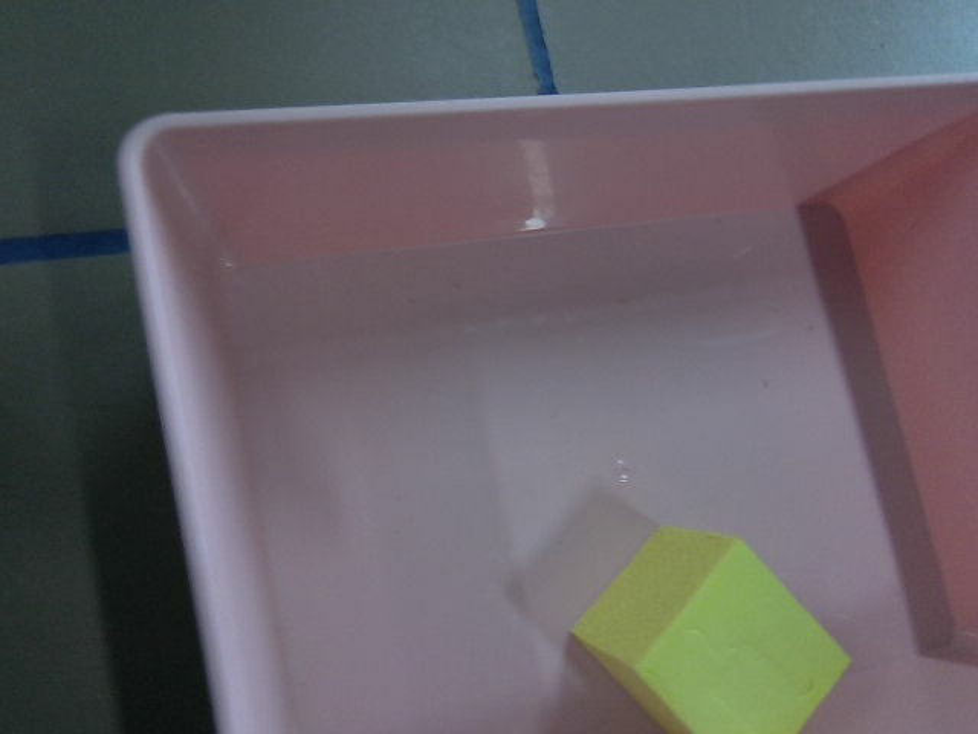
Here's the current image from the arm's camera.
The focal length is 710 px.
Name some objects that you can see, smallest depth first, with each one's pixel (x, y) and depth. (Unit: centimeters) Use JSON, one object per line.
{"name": "yellow cube", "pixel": [697, 629], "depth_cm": 24.4}
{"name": "pink plastic bin", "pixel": [430, 375], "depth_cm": 30.0}

